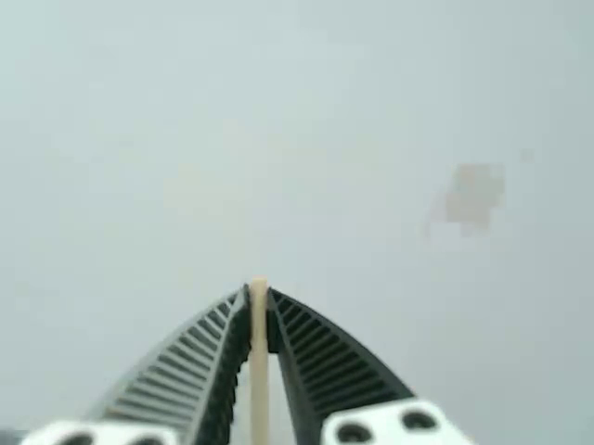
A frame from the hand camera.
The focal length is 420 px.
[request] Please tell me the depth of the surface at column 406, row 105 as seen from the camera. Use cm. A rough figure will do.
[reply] 44 cm
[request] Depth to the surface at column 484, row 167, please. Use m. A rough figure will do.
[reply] 0.45 m
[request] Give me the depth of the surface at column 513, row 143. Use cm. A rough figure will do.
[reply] 45 cm
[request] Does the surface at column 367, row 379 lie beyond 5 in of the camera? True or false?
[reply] False
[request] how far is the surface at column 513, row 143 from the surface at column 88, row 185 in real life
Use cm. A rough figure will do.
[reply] 46 cm
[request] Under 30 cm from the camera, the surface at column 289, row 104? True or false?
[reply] False
